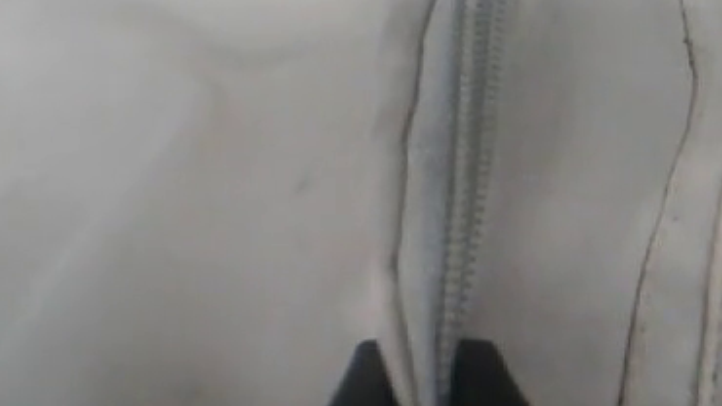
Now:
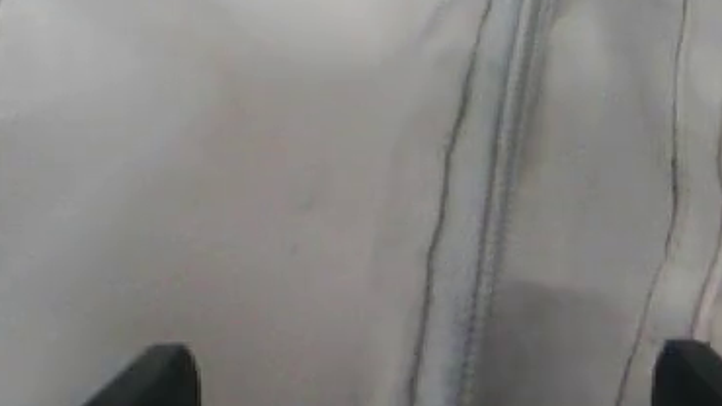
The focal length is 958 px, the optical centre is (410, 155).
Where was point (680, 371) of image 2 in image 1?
on the gripper
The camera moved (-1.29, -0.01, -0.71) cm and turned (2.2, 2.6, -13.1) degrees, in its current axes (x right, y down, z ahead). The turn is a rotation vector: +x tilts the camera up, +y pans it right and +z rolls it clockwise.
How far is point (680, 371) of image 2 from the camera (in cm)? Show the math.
In image 1: it moves with the camera, so can't triangulate
Depth ≈ 10.6 cm
